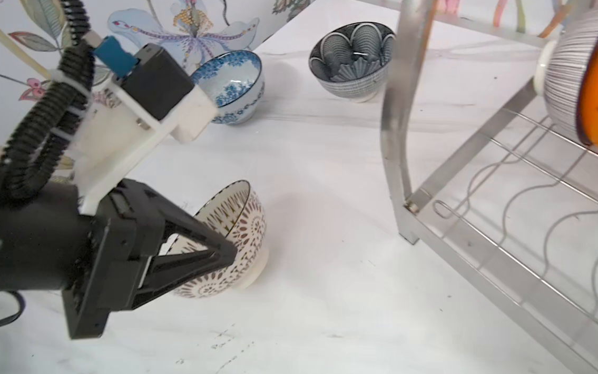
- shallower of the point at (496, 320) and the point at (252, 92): The point at (496, 320)
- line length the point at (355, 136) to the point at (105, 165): 0.289 metres
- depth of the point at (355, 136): 0.445 metres
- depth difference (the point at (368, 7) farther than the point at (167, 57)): 0.400 metres
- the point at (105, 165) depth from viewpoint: 0.225 metres
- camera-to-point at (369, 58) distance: 0.489 metres
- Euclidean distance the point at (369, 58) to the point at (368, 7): 0.176 metres
